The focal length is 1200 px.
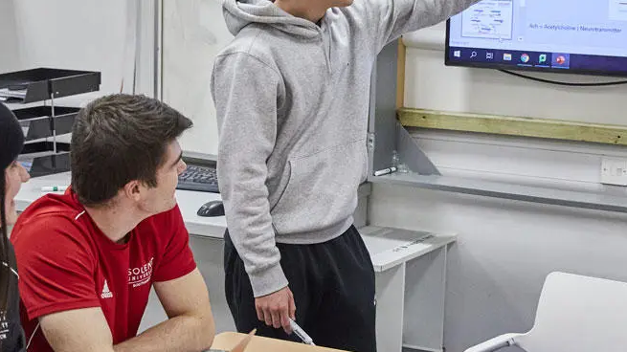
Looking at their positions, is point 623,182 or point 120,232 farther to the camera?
point 623,182

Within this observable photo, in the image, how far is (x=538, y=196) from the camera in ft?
11.6

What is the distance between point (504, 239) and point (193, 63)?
1.21 m

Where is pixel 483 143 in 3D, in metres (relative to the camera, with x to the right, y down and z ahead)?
(0.53, -0.10, 3.74)

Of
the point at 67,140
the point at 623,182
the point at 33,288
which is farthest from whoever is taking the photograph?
the point at 67,140

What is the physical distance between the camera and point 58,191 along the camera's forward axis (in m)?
3.71

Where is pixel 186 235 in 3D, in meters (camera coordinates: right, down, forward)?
(-0.26, 0.12, 2.50)

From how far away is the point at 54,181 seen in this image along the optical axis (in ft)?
12.9

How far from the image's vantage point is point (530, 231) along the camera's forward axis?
3.69 metres

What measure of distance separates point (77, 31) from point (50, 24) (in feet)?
0.45

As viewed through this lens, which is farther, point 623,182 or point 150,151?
point 623,182

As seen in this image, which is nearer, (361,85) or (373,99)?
(361,85)

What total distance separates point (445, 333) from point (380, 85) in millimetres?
832

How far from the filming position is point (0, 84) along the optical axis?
3971 mm

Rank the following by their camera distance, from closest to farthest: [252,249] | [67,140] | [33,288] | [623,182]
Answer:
[33,288]
[252,249]
[623,182]
[67,140]

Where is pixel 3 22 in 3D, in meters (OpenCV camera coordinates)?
(-1.18, -0.58, 4.60)

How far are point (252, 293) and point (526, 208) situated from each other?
4.01 ft

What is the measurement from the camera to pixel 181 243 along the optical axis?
2.45m

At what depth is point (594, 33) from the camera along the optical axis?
3.51 meters

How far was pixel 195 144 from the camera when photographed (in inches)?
163

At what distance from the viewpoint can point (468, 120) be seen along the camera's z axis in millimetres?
3717

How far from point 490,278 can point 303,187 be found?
1209mm

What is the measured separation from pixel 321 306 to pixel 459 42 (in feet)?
3.87
